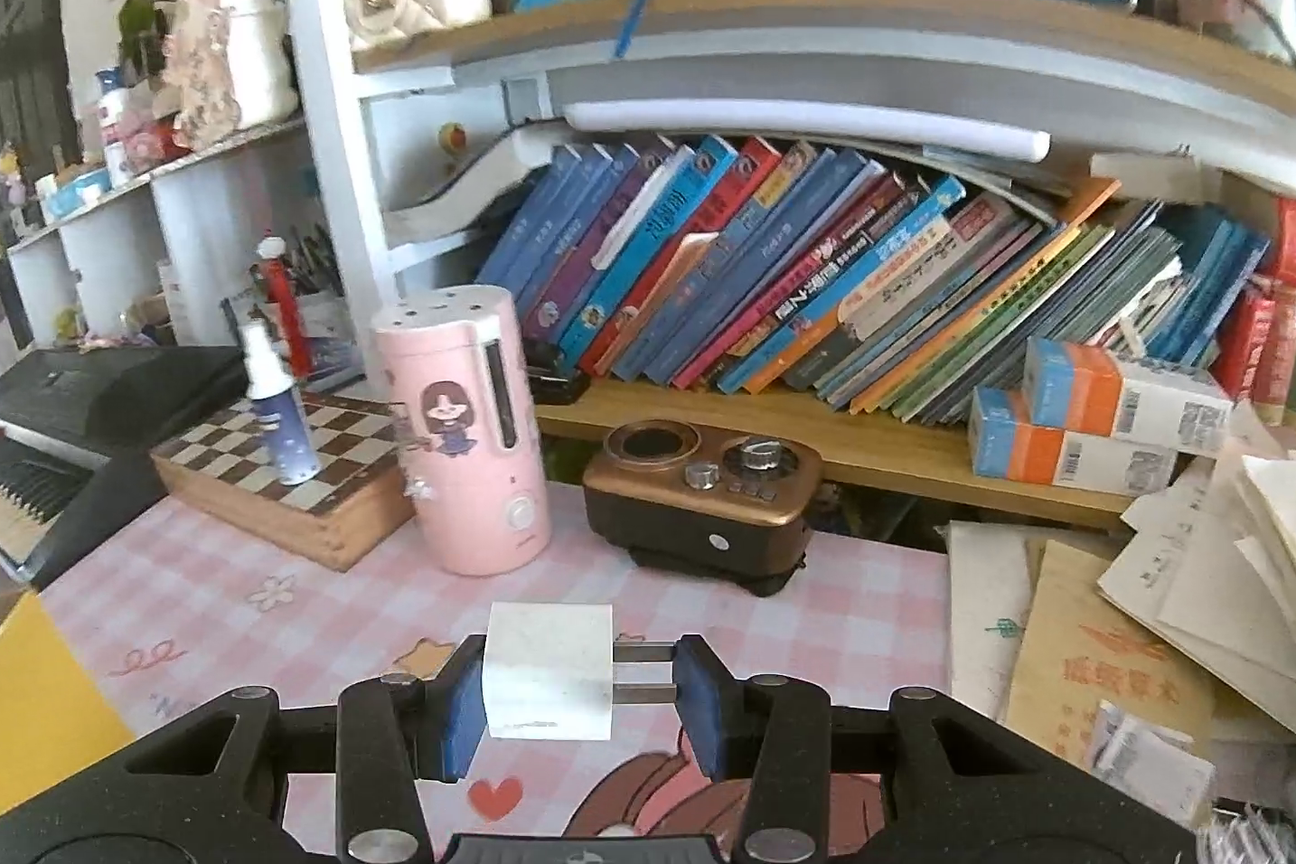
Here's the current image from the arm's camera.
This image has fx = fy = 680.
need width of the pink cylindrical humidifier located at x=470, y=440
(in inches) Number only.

3.2

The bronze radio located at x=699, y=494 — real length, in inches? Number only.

5.3

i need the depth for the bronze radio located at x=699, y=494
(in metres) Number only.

0.369

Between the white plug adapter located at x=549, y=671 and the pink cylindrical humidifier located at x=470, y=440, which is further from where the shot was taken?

pink cylindrical humidifier

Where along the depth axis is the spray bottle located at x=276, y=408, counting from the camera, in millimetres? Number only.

420

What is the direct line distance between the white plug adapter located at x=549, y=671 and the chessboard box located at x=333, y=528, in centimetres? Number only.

33.3

